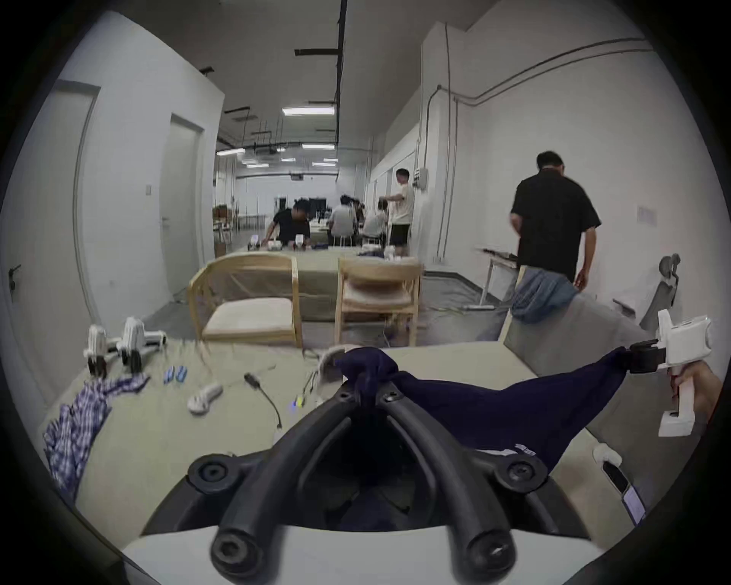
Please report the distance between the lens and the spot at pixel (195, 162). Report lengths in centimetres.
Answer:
Somewhere near 209.3 cm.
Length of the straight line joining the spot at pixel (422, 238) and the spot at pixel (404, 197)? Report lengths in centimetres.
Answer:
My estimate is 91.1 cm.
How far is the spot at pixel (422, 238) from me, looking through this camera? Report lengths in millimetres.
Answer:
It's 3727 mm away.
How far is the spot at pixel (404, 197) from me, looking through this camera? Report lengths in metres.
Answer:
3.877 m.
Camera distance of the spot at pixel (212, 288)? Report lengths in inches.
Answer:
Close to 63.8 in.
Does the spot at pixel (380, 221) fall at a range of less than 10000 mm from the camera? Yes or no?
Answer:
yes
